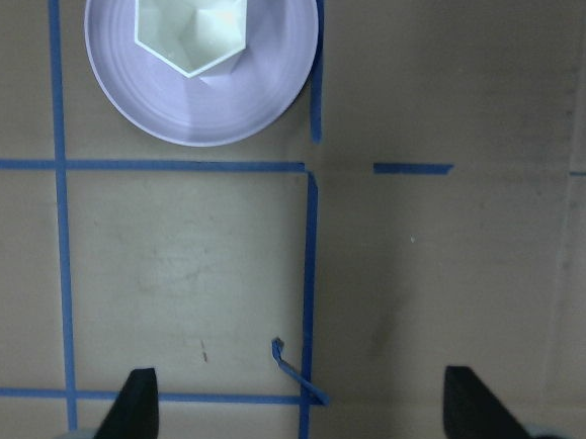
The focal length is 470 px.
Compute the distance between the fingertips and the pale lavender plate located at <220, 110>. Measure in cm.
=> 29.9
how much do we translate the arm in the plane normal to the approach direction to target the white faceted cup located at <190, 0>
Measure in cm. Positive means left and down.
=> [8.0, -20.5]
Quick check: fingertips to the white faceted cup located at <190, 0>, along the approach axis, how far? Measure in cm.
=> 27.0
